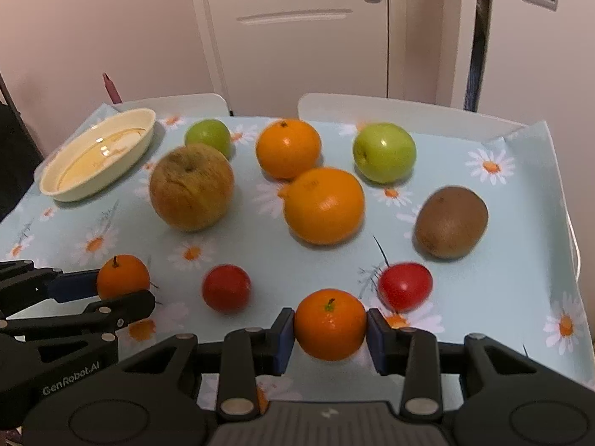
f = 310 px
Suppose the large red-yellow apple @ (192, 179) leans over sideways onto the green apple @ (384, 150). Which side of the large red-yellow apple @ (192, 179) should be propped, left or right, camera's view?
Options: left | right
right
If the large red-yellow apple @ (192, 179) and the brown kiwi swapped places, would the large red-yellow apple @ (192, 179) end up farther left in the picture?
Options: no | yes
no
